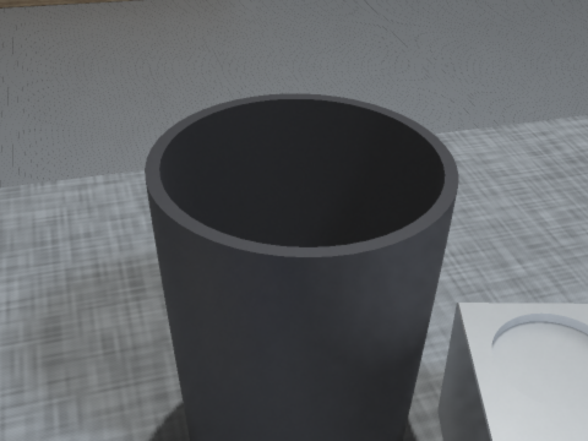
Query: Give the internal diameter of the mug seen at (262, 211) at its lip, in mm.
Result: 82 millimetres
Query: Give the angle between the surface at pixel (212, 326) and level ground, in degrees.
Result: 87°
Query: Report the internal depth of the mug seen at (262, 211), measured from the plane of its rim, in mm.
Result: 108 millimetres
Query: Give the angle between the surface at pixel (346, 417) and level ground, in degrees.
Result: 87°
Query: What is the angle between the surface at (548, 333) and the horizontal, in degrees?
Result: 0°
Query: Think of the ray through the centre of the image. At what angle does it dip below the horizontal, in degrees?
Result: 35°
